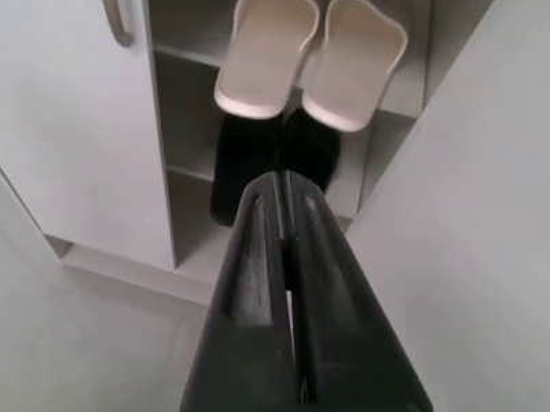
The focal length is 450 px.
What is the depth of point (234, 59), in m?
0.49
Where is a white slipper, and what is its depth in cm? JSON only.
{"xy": [277, 13], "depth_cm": 51.1}
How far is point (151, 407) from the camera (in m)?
0.99
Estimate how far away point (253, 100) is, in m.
0.47
